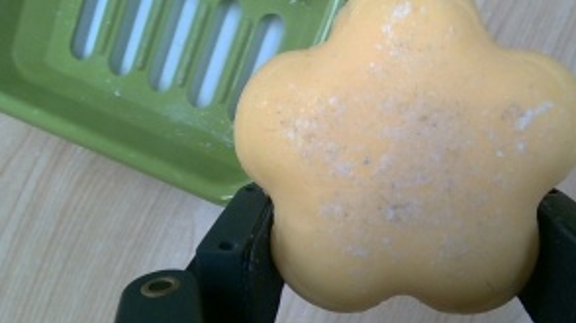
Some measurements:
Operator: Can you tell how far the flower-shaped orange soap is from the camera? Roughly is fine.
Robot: 64 mm.
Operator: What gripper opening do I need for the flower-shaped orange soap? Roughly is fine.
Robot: 55 mm.
